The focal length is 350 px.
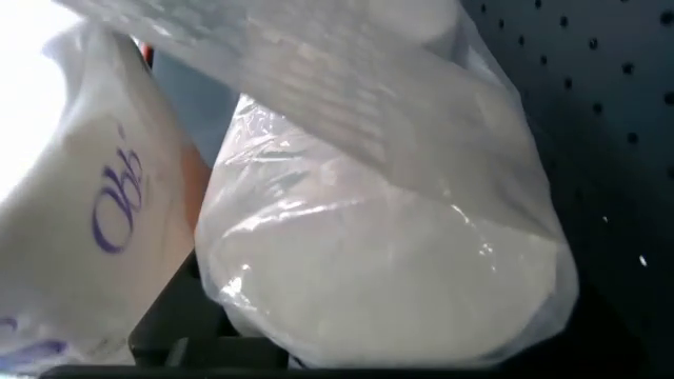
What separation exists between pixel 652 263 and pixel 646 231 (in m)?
0.016

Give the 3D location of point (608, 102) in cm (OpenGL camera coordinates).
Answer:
(15.0, 4.7, -19.3)

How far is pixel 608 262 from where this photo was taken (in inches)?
7.68

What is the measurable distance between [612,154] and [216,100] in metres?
0.317

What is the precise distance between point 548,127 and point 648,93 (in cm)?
5.5

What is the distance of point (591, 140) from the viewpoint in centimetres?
20.2

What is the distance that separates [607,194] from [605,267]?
0.042 m

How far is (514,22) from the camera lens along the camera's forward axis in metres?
0.251

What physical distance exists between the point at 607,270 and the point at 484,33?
7.50 inches

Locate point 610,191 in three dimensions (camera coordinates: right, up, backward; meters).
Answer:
(0.152, -0.002, -0.193)

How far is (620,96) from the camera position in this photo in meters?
0.187

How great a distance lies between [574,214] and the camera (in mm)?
212

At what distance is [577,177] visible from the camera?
210 mm

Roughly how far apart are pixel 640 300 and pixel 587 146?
87mm

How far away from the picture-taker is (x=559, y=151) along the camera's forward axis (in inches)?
8.66

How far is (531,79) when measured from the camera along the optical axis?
0.779 feet

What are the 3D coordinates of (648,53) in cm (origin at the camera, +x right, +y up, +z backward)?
(15.6, 6.7, -17.5)

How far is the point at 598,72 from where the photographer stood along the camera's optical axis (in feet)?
0.645
